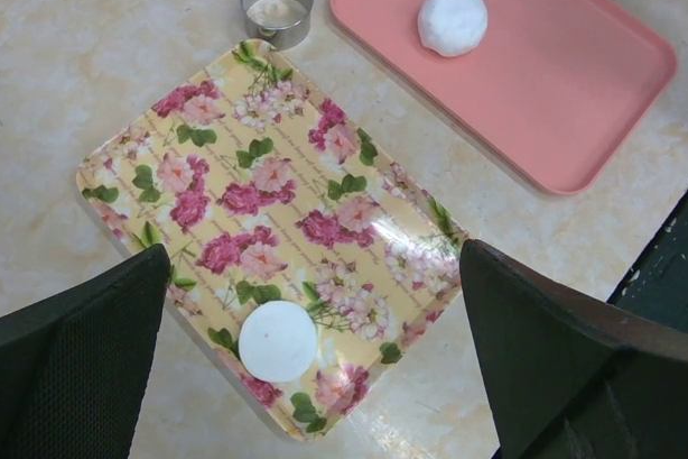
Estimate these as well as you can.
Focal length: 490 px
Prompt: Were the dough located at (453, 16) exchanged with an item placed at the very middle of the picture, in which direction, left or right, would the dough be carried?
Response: Left.

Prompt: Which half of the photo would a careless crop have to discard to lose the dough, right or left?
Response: Right.

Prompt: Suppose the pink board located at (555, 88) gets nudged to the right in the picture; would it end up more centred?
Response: No.

